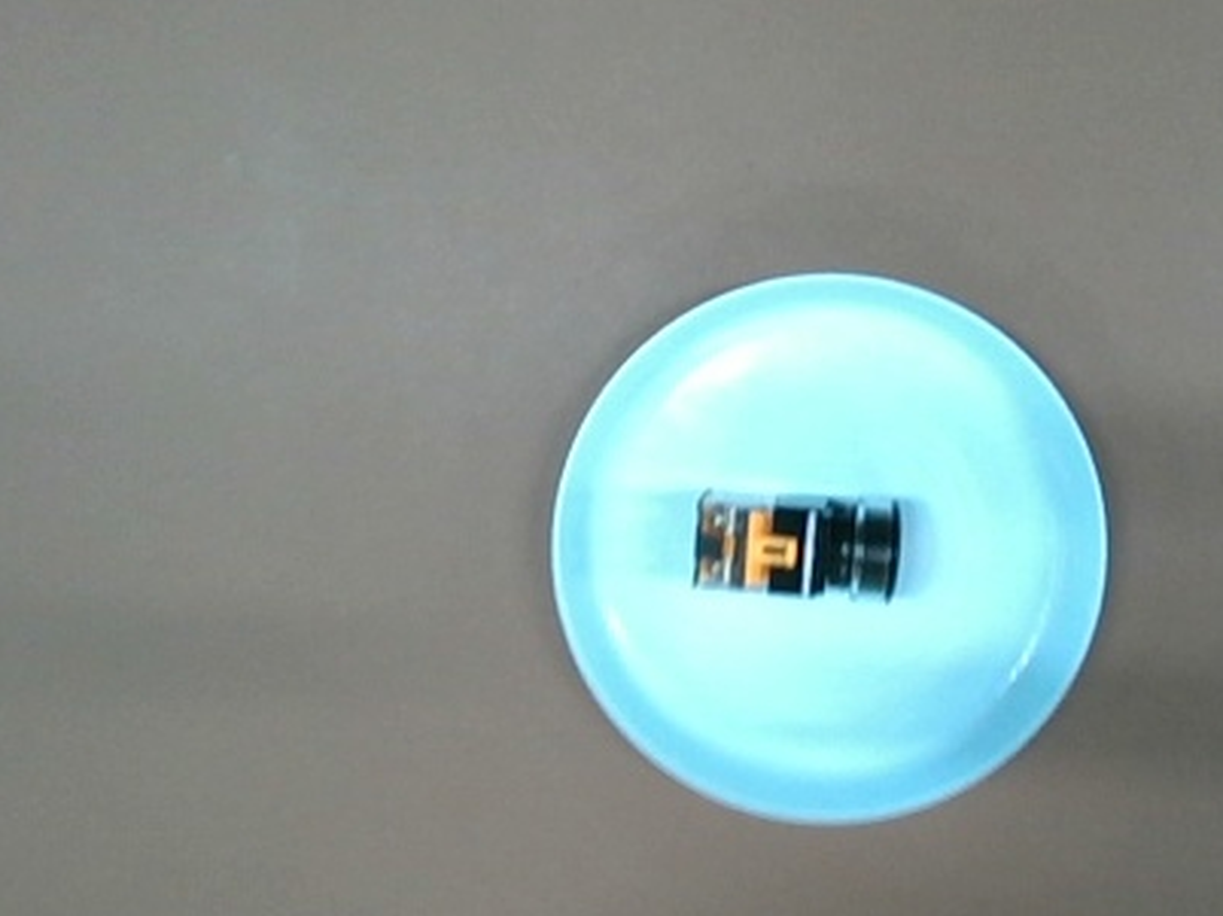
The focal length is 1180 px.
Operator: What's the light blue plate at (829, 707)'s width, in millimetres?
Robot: My estimate is 186 millimetres.
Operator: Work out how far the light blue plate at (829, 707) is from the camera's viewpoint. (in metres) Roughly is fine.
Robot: That's 0.42 metres.
